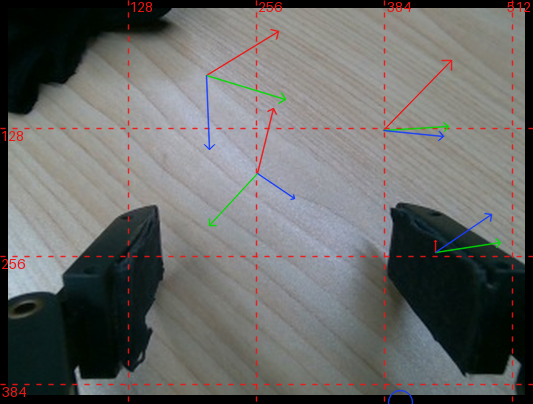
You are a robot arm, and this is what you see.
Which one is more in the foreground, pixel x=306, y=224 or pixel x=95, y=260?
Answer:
pixel x=95, y=260
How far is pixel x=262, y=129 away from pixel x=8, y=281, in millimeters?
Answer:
97 mm
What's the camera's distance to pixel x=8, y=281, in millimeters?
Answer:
102 mm
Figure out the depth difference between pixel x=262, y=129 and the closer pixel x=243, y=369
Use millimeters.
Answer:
35 mm
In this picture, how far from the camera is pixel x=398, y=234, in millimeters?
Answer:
89 mm
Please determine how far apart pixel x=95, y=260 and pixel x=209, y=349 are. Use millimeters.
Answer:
49 mm
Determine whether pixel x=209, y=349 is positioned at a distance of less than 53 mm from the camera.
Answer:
no
